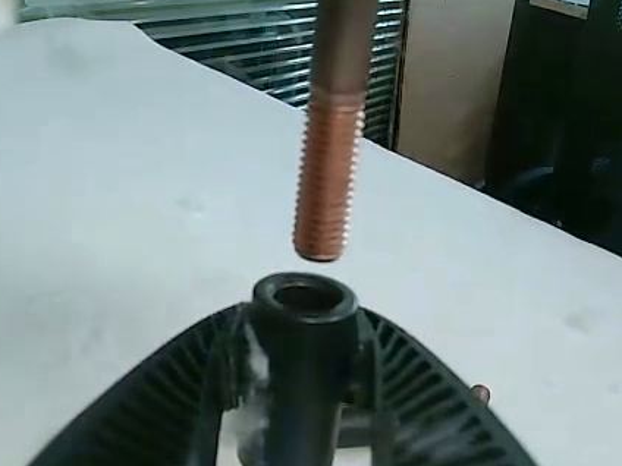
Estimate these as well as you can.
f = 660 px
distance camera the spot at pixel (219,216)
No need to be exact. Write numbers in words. sixteen inches
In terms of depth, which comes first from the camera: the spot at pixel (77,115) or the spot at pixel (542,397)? the spot at pixel (542,397)
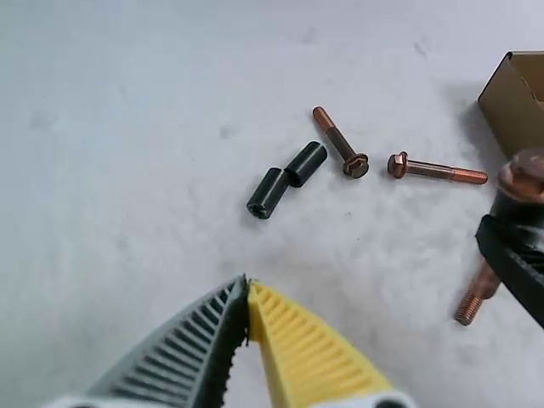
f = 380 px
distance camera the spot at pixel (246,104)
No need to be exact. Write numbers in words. thirteen inches
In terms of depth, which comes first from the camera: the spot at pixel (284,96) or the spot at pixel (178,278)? the spot at pixel (178,278)
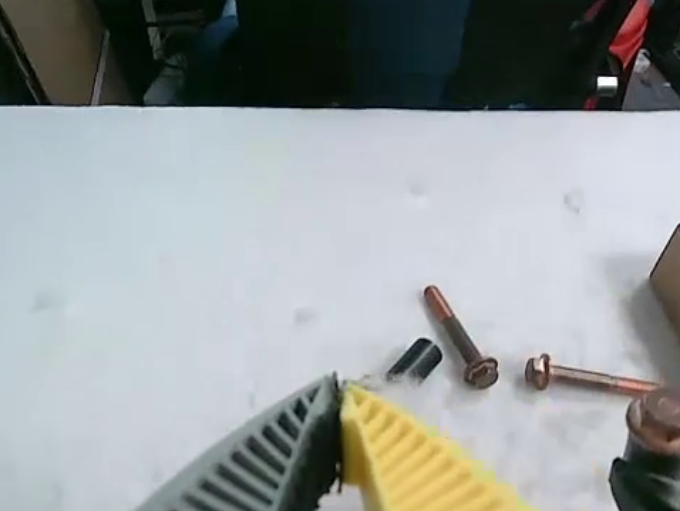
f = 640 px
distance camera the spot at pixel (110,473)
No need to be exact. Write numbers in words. twelve inches
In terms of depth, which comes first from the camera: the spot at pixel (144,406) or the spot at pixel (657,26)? the spot at pixel (144,406)
